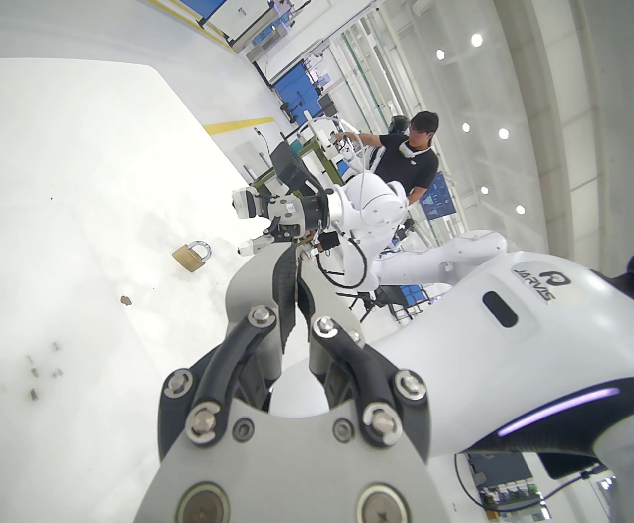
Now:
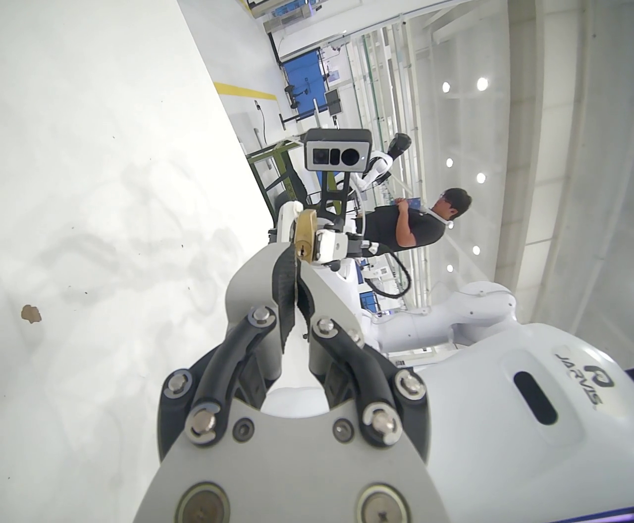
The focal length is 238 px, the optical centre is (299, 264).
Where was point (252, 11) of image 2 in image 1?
[233, 48]
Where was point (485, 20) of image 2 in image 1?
out of view
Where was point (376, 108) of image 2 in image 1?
[374, 96]
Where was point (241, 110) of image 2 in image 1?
[244, 140]
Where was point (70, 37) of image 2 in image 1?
[103, 135]
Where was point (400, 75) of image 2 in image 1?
[388, 58]
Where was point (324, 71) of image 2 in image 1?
[313, 79]
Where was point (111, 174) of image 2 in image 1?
[149, 215]
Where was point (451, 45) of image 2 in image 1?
[433, 12]
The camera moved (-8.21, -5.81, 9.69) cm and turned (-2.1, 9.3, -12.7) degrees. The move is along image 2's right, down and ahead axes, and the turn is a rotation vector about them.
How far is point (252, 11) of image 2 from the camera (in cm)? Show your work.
In image 1: (233, 48)
Lens distortion: too large to triangulate
Depth ≈ 397.0 cm
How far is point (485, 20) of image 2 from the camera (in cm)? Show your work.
In image 1: out of view, so can't triangulate
Depth ≈ 314.5 cm
